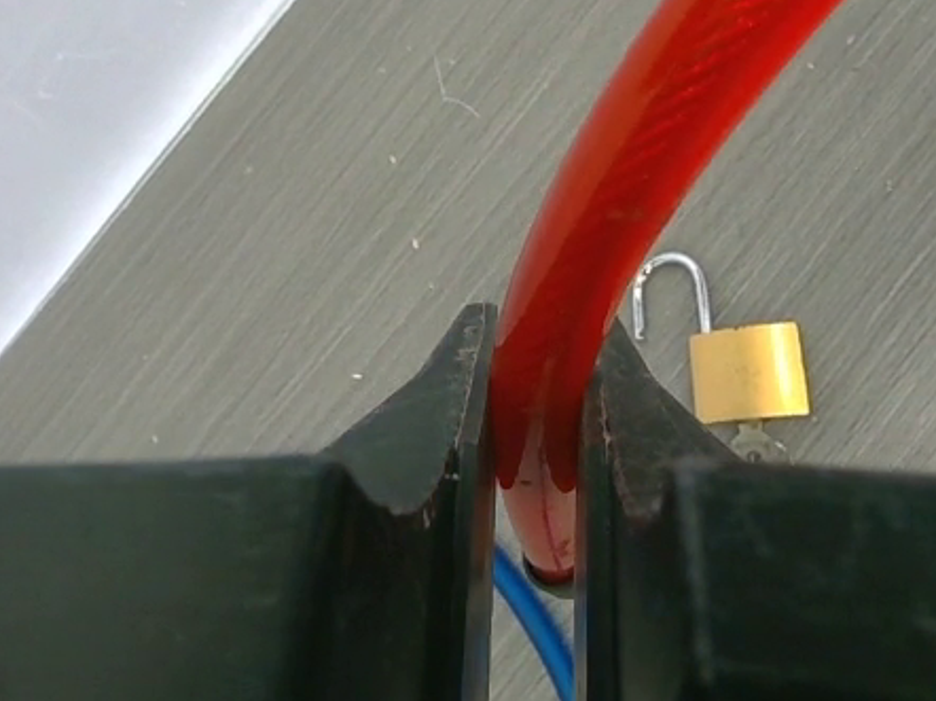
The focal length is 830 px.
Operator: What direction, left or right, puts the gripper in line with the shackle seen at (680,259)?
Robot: right
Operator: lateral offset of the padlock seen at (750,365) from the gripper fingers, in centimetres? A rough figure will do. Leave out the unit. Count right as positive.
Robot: +9
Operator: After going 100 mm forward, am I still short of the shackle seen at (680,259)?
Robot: Yes
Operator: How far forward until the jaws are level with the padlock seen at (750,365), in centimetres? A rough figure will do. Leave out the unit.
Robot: 10
